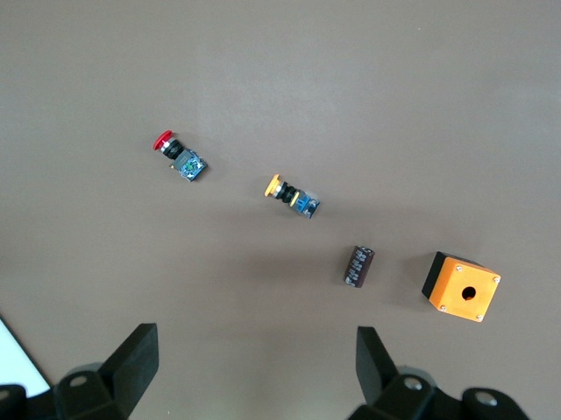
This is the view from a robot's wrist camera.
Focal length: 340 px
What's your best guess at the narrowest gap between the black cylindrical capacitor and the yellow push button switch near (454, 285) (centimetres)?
9.8 cm

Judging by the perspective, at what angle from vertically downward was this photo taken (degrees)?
10 deg

